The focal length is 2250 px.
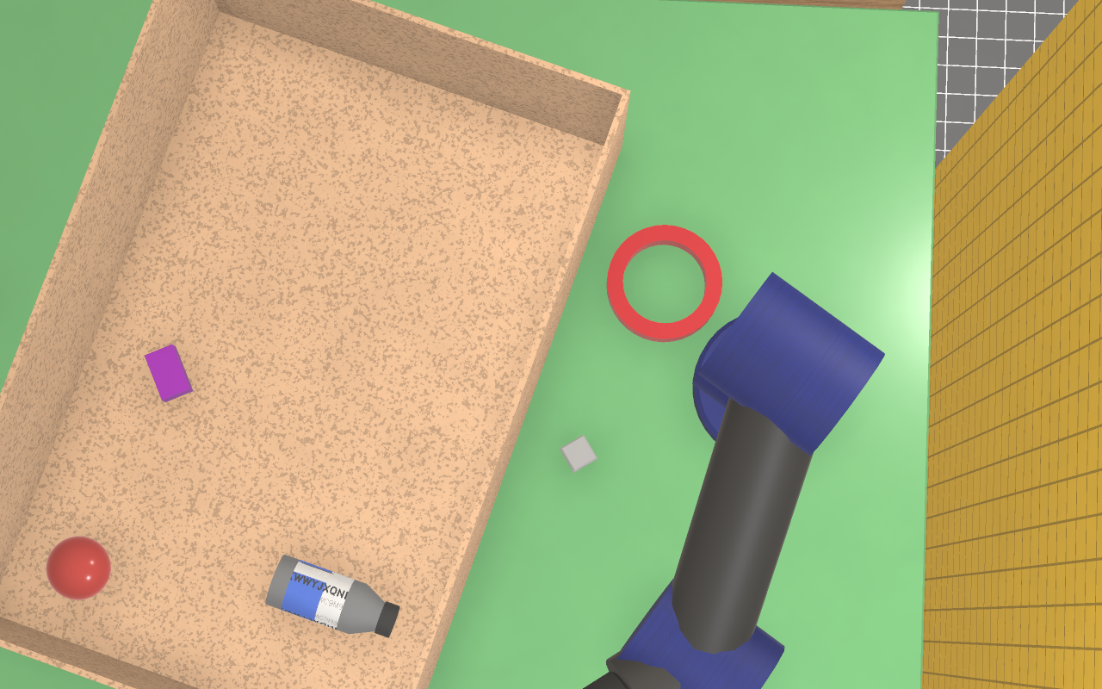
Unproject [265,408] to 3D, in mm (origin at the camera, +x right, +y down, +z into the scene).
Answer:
(-260, 58, 2047)

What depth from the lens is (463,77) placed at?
2003 mm

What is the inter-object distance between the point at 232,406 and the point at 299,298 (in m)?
0.12

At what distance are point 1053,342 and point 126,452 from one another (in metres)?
0.87

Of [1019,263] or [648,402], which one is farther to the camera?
[1019,263]

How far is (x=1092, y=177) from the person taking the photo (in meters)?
1.99

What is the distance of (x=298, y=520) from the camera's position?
6.674ft

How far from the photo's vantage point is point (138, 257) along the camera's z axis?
2064 millimetres

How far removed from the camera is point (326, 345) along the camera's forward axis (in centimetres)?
205.4

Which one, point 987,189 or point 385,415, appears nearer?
point 385,415

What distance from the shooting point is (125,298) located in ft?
6.75

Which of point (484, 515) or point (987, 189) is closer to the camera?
point (484, 515)

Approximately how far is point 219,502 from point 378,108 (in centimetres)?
39.1

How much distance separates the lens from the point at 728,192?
2.08 meters

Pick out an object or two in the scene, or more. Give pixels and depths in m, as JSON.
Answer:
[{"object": "ball", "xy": [78, 567], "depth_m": 1.973}, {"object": "block", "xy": [169, 373], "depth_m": 2.030}]

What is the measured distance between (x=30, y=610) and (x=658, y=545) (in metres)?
0.57

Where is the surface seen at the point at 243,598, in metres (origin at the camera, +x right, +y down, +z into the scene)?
(-0.277, 0.228, 2.026)

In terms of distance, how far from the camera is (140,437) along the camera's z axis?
2.04m
